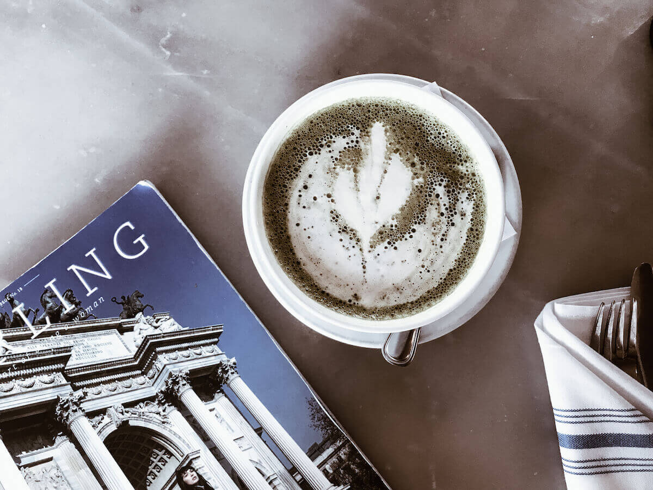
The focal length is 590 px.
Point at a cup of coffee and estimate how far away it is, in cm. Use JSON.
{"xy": [372, 206], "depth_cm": 26.6}
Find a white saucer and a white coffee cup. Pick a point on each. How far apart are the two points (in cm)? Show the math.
White saucer: pixel (504, 247), depth: about 28.3 cm
White coffee cup: pixel (257, 216), depth: about 26.3 cm
Difference in the image plane: about 11.7 cm
Depth difference = 28.3 - 26.3 = 2.0 cm
Total distance = sqrt(difference in the image plane^2 + depth difference^2) = sqrt(11.7^2 + 2.0^2) = 11.9 cm
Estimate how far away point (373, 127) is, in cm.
26.8
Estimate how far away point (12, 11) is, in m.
0.314
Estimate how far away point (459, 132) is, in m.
0.263
